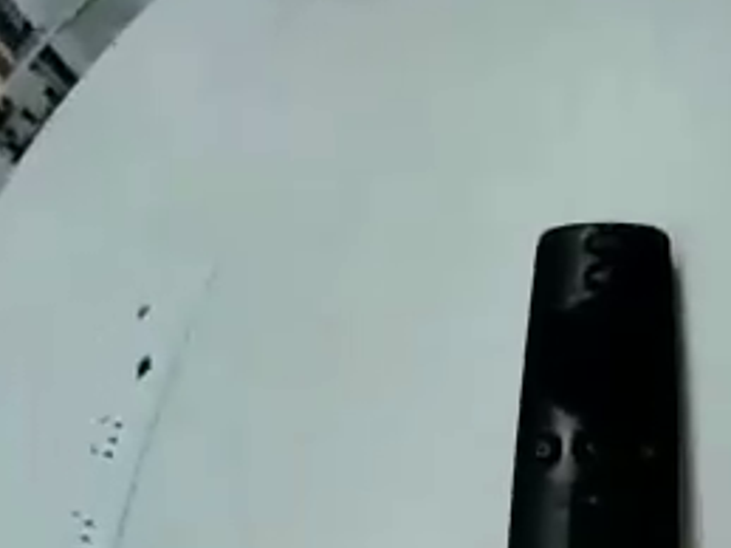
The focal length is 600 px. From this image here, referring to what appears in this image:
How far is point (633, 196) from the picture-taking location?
0.180 metres

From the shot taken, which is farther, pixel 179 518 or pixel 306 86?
pixel 306 86

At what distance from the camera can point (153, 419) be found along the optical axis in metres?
0.240

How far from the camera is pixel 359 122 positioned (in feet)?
0.910

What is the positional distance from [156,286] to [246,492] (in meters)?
0.136

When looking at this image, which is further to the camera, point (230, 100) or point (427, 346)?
point (230, 100)

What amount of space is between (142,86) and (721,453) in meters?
0.542

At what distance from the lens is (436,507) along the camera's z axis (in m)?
0.155

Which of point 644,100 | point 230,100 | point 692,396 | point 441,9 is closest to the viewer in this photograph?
point 692,396

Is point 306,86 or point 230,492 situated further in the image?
point 306,86

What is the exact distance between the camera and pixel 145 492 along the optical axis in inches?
8.71

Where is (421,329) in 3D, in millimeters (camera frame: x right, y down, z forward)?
(18, 18, 190)

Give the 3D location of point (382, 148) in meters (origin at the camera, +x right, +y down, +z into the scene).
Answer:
(0.005, -0.054, 0.257)

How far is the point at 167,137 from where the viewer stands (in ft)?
1.298

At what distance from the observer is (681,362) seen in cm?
14.1

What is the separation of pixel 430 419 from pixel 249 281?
113mm

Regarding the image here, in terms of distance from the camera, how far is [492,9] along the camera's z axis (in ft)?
0.955

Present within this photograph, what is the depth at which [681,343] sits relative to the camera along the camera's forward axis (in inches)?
5.66

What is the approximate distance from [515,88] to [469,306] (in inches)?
4.23

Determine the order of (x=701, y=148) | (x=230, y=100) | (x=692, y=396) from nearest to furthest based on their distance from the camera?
(x=692, y=396)
(x=701, y=148)
(x=230, y=100)

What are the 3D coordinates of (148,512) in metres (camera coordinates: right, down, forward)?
(-0.093, 0.085, 0.215)

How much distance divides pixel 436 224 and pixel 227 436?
0.106 m

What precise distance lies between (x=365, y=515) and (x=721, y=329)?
11.5 cm
